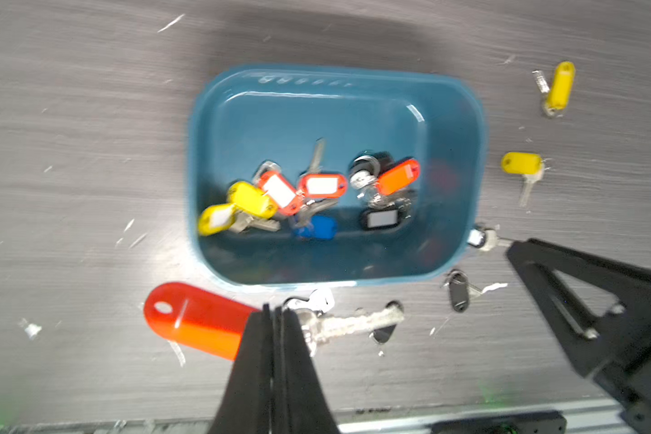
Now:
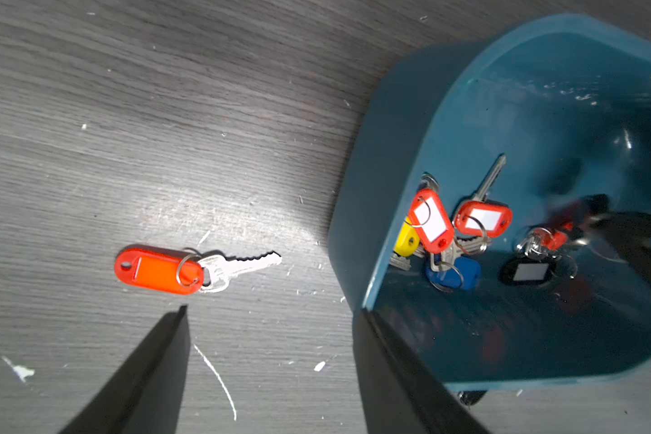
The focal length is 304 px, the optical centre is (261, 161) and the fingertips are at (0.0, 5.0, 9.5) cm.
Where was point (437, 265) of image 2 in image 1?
[296, 223]
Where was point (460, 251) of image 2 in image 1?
[313, 211]
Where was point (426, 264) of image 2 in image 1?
[289, 223]
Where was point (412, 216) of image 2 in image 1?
[263, 190]
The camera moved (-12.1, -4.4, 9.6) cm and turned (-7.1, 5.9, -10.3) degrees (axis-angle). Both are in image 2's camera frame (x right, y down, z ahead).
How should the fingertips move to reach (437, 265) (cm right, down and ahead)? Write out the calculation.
In image 1: (296, 223)
Lens distortion: small
With the camera's turn undone = (296, 223) rotated by (7.1, -5.9, 10.3) degrees = (256, 187)
Parallax in x = 256 − 437 = -181 px
Pixels from centre = 256 − 261 = -5 px
Depth = (focal length × move right − pixels from centre × move ahead) / parallax = (304 × (-12.1) − (-5) × 9.6) / (-181) = (-3678.4 − (-48)) / (-181) = -3630.4 / (-181) = 20.1 cm
Right of the camera ≈ 11.6 cm
Down from the camera ≈ 6.4 cm
From the fingertips = (right, down, depth) − fingertips = (11.6, 6.4, 20.1) − (0.0, 5.0, 9.5) = (11.6, 1.4, 10.6) cm
Between the fingers? no
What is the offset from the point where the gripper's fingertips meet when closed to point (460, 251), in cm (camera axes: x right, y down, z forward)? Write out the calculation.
In image 1: (313, 211)
Lens distortion: small
With the camera's turn undone = (313, 211) rotated by (7.1, -5.9, 10.3) degrees = (275, 178)
Parallax in x = 275 − 460 = -185 px
Pixels from centre = 275 − 261 = 14 px
Depth = (focal length × move right − pixels from centre × move ahead) / parallax = (304 × (-12.1) − 14 × 9.6) / (-185) = (-3678.4 − 134.4) / (-185) = -3812.8 / (-185) = 20.6 cm
Right of the camera ≈ 13.4 cm
Down from the camera ≈ 5.7 cm
From the fingertips = (right, down, depth) − fingertips = (13.4, 5.7, 20.6) − (0.0, 5.0, 9.5) = (13.4, 0.7, 11.1) cm
Between the fingers? no
